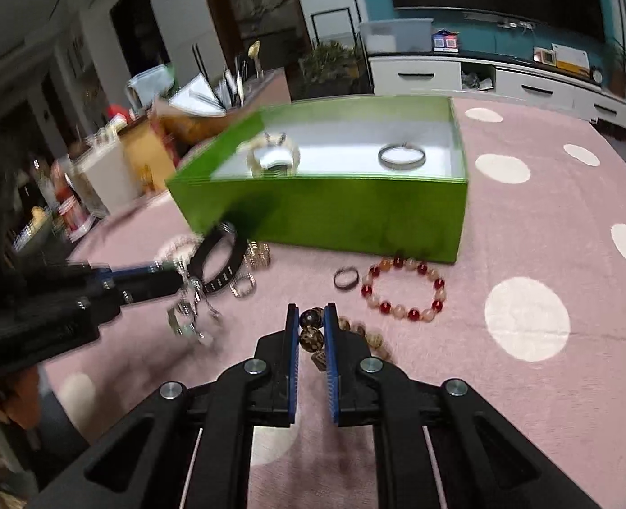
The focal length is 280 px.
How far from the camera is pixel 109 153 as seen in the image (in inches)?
14.50

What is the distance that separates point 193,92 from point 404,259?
585 millimetres

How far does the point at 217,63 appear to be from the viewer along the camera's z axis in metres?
2.151

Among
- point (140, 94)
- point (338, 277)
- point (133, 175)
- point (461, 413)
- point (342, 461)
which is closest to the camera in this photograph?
point (461, 413)

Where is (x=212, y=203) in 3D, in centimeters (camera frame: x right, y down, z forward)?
(-9.5, -4.8, 24.6)

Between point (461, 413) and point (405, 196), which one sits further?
point (405, 196)

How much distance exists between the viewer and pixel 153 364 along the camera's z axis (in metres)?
0.189

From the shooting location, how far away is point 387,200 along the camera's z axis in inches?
6.93

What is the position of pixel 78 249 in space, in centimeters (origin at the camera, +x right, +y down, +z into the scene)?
(-37.0, -0.2, 32.2)

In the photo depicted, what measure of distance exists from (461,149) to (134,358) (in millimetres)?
316

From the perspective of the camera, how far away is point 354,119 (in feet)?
1.103

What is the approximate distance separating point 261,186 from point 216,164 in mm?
148

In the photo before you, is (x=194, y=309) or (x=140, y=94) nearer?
(x=194, y=309)

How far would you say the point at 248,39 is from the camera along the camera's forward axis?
2396 millimetres

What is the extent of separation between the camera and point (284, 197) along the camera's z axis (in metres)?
0.208

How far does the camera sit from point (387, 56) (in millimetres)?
1390

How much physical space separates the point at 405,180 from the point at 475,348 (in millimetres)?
116
